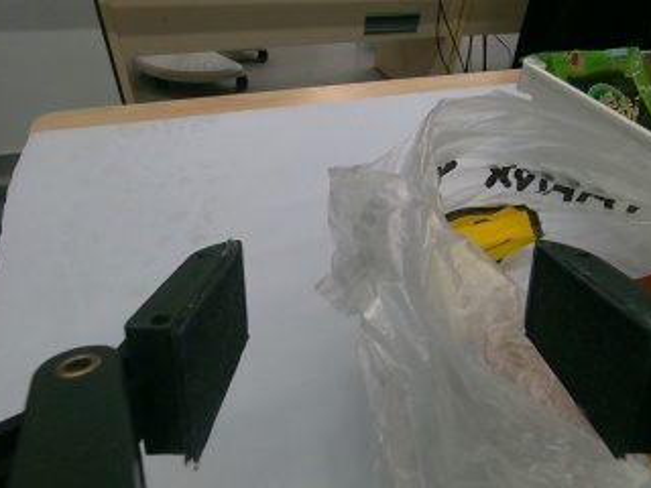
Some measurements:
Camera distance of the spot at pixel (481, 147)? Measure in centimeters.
~24.7 cm

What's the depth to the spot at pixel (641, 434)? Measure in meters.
~0.068 m

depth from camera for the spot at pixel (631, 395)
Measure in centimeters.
~6.8 cm

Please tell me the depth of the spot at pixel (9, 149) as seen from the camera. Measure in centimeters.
~129.6 cm

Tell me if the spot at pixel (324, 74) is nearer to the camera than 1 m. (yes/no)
No

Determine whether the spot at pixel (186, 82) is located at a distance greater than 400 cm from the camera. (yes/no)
No

